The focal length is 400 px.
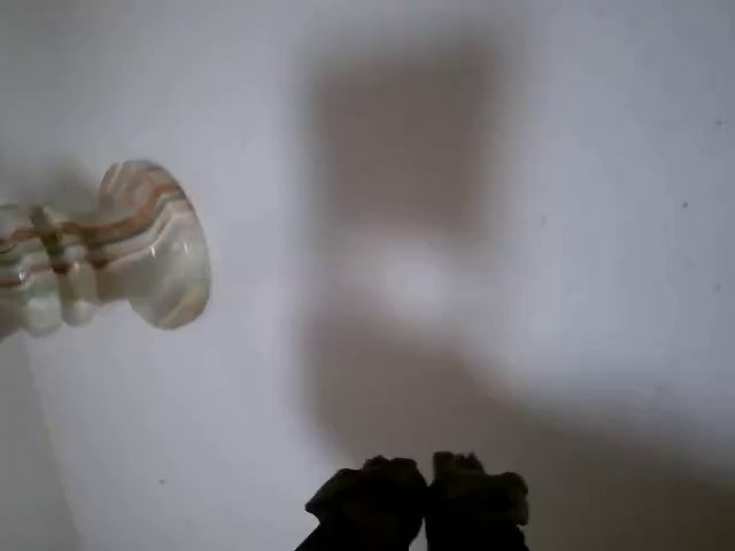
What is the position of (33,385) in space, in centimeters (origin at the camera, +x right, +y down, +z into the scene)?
(-25.7, 7.1, 34.0)

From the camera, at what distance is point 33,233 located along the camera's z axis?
0.365 feet

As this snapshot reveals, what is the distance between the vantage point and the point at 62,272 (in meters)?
0.116

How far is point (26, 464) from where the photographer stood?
0.363m

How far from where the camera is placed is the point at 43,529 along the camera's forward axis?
1.312 feet

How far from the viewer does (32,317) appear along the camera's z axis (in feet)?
0.373

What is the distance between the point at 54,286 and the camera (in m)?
0.113

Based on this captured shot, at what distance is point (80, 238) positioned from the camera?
120mm

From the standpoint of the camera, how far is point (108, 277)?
0.419 ft

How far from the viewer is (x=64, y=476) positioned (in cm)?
39.3
